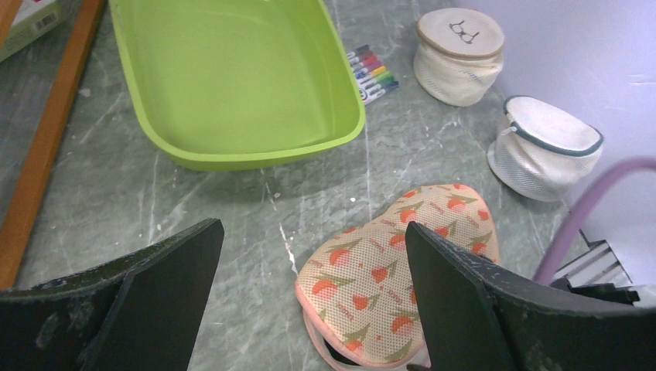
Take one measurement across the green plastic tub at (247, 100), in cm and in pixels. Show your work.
True size ~ 27.3 cm
Opposite edges: (128, 85), (356, 85)
Size in pixels = 356 - 128 = 228 px
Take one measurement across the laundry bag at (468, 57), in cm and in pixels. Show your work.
True size ~ 15.4 cm
Opposite edges: (416, 53), (503, 61)
Size in pixels = sqrt((503 - 416)**2 + (61 - 53)**2) = 87 px
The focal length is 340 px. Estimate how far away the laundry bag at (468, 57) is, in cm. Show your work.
Distance from the camera = focal length * true size / size in pixels = 340 * 15.4 / 87 = 60.2 cm
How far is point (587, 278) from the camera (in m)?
0.621
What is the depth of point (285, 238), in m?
0.423
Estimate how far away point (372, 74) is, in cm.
58.7
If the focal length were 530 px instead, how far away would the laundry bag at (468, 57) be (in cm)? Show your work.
Distance from the camera = focal length * true size / size in pixels = 530 * 15.4 / 87 = 93.8 cm
